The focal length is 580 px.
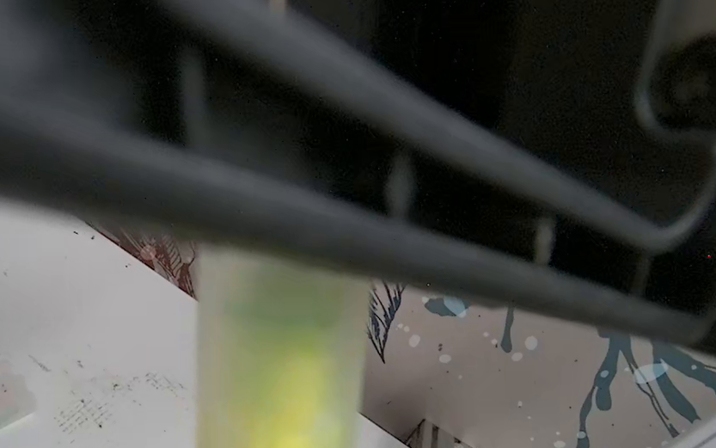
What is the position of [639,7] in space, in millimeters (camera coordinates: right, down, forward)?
(22, -16, 56)

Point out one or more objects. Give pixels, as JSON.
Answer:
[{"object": "translucent cap", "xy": [271, 401]}]

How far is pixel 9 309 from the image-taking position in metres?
0.445

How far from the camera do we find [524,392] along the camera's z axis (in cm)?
66.5

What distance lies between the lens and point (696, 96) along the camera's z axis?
5.8 cm

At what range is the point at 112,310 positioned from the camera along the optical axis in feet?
1.720

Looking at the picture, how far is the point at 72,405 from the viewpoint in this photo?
399 millimetres

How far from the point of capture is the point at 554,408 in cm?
66.4

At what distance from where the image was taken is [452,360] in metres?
0.667

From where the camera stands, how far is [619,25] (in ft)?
0.187
